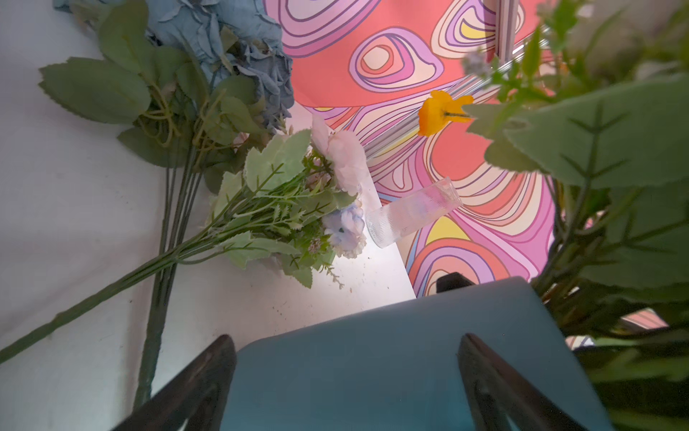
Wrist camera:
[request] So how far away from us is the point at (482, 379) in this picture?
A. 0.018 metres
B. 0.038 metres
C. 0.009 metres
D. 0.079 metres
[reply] D. 0.079 metres
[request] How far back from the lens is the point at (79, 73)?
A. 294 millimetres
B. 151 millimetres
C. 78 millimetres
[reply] B. 151 millimetres
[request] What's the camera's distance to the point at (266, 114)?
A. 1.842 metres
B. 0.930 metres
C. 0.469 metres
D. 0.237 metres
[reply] D. 0.237 metres
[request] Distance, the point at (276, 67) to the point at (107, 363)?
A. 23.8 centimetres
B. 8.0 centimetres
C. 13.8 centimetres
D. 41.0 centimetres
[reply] A. 23.8 centimetres
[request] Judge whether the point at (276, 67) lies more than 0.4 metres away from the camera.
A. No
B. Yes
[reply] A. No
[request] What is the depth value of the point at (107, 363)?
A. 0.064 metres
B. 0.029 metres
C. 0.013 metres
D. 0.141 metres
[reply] D. 0.141 metres
